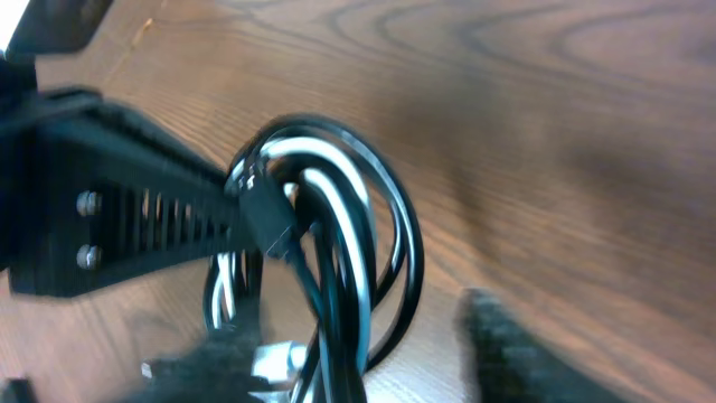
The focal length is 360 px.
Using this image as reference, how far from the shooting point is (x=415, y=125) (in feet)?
1.180

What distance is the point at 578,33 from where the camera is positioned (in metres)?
0.316

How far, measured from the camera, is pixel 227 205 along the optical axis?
0.141 m

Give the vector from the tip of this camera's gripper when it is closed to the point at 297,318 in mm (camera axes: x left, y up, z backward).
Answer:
(54, -77, -247)

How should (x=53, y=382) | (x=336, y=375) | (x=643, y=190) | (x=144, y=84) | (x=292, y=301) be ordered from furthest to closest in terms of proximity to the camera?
(x=144, y=84) > (x=53, y=382) > (x=292, y=301) > (x=643, y=190) > (x=336, y=375)

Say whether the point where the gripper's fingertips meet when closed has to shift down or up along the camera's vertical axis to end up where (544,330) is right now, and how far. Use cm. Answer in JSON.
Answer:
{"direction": "down", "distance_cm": 5.5}

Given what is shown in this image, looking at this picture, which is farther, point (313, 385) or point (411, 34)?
point (411, 34)

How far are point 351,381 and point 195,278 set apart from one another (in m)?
0.388

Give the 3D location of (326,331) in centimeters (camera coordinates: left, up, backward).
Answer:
(0.8, -3.5, -9.6)

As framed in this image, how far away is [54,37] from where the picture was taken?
0.389ft

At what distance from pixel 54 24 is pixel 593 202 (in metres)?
0.313

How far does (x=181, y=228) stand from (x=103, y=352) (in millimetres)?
440

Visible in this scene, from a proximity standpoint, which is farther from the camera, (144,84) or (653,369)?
(144,84)

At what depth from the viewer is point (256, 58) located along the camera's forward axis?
1.751ft

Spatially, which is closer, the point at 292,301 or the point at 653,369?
the point at 653,369

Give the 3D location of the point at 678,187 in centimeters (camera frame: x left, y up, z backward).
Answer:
(-21.9, 0.8, -24.3)

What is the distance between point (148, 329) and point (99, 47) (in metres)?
0.614

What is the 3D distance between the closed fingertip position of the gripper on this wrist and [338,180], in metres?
0.045

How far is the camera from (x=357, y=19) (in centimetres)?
46.1

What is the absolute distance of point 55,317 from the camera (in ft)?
1.739

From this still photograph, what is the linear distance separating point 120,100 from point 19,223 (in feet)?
2.328

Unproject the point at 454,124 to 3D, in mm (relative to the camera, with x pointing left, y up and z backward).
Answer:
(-94, 70, -339)

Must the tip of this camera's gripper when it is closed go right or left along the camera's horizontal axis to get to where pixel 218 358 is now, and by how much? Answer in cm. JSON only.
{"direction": "left", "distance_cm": 2.4}

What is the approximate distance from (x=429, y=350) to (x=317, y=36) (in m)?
0.410

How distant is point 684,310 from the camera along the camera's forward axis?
21.9 centimetres

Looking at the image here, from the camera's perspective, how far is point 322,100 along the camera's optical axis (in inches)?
17.13

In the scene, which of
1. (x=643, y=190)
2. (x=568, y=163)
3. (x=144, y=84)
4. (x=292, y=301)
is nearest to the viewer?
(x=643, y=190)
